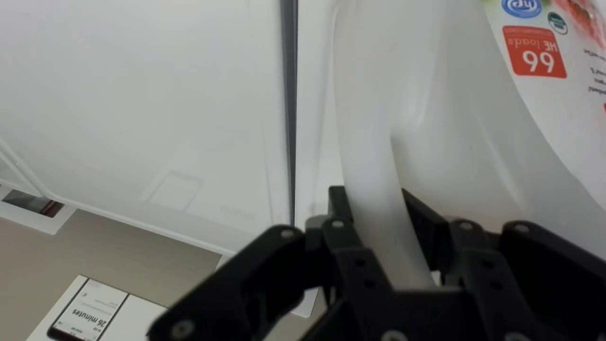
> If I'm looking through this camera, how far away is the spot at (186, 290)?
Roughly 35.4 inches from the viewpoint.
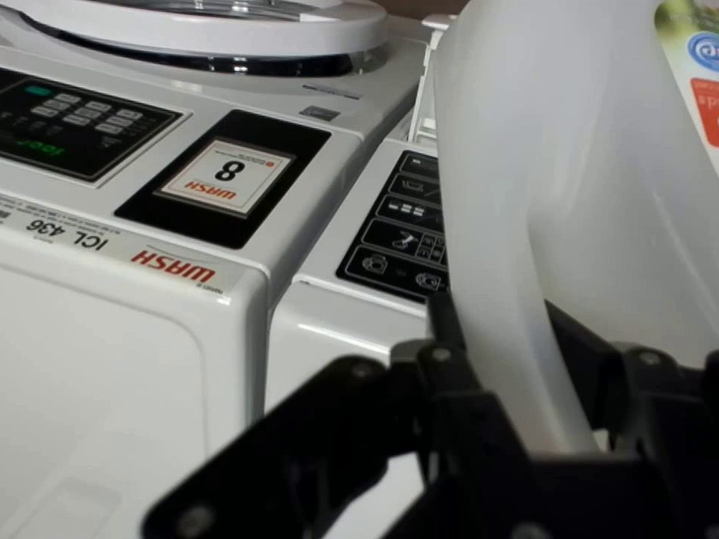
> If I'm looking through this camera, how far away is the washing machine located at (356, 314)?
Roughly 14.7 inches from the viewpoint.
